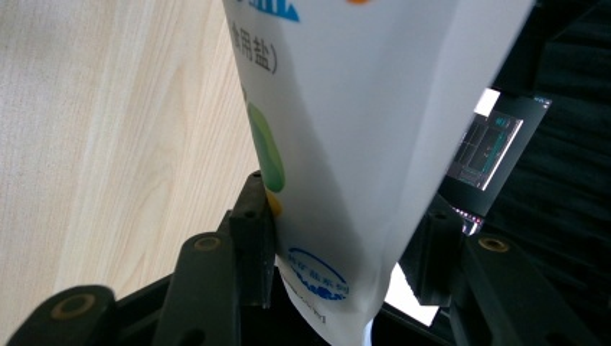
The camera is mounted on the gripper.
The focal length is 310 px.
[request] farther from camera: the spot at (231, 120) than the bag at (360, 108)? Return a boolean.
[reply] True
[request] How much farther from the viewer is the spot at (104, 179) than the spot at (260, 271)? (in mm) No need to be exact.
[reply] 115
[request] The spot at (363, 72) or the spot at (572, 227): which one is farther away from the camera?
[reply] spot at (572, 227)
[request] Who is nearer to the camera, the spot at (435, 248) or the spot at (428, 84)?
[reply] spot at (428, 84)
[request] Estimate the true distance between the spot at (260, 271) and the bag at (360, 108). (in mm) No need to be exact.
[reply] 48
